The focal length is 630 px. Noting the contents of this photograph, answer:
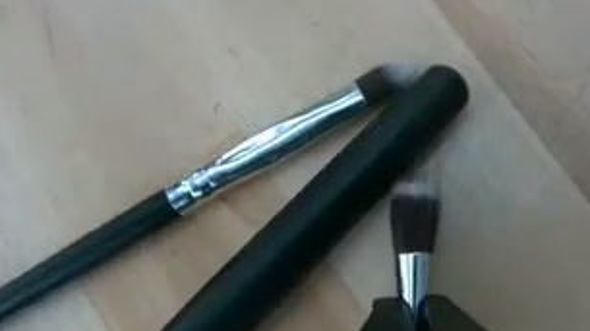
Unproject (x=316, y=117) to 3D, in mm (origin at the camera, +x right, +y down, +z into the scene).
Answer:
(4, -8, 105)

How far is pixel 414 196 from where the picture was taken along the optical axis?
3.98 inches

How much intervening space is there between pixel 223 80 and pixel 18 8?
43mm

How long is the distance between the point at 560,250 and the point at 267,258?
46mm

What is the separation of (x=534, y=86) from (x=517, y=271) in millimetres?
30

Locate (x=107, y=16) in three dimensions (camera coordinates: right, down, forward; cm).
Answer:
(-3.3, -2.6, 11.9)

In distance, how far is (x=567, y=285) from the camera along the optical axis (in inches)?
3.68

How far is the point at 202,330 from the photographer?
10.0 cm

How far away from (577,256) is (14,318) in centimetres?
9.7

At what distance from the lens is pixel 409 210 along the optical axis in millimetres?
101

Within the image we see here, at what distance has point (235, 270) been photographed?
4.00 inches

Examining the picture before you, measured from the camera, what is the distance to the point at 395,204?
0.333 ft

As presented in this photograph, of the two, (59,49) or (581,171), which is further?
(59,49)

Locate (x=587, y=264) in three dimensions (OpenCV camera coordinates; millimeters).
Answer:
(46, 15, 93)

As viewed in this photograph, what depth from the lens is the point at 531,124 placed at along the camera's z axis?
3.88 inches

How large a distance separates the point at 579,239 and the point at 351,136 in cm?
4.0

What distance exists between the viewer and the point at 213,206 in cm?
10.8

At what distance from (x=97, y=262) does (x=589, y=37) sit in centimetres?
9.0

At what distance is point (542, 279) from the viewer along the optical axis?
95 millimetres

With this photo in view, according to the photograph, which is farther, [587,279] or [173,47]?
[173,47]
